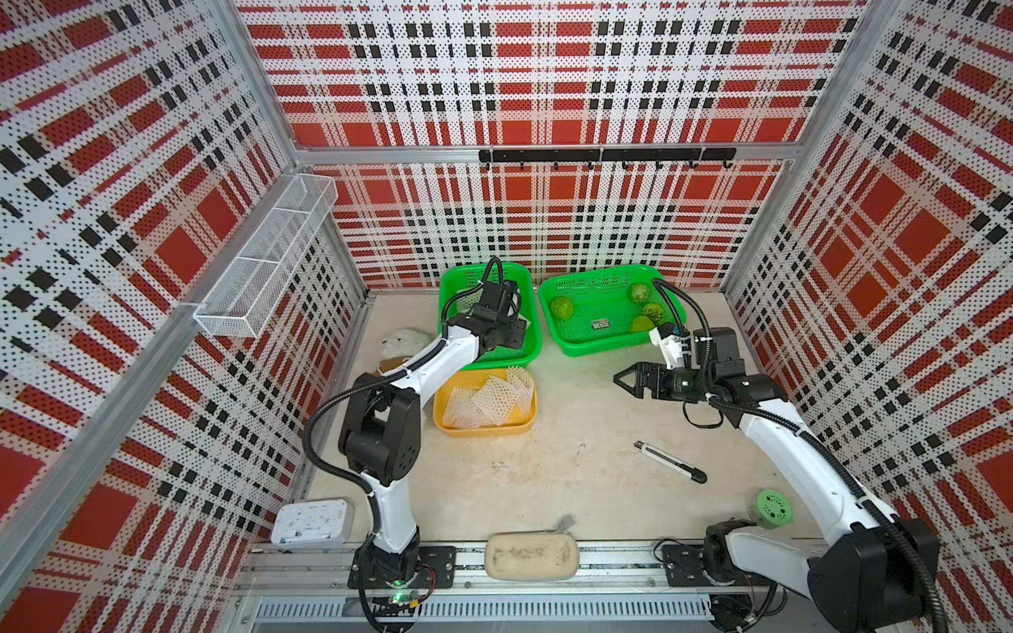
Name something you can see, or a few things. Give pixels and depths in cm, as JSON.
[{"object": "black hook rail", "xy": [724, 155], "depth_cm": 90.0}, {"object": "white power strip", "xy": [327, 522], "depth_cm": 76.8}, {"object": "beige sponge block", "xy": [517, 555], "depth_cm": 72.6}, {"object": "black pen tool", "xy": [682, 466], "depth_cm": 86.8}]
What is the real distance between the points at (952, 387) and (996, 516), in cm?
18.5
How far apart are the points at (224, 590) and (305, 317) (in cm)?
57.4
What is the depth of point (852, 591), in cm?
39.7
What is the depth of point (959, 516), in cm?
60.6
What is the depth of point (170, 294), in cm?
61.2
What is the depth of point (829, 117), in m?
0.838
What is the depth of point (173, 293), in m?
0.617
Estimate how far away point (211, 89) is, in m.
0.698
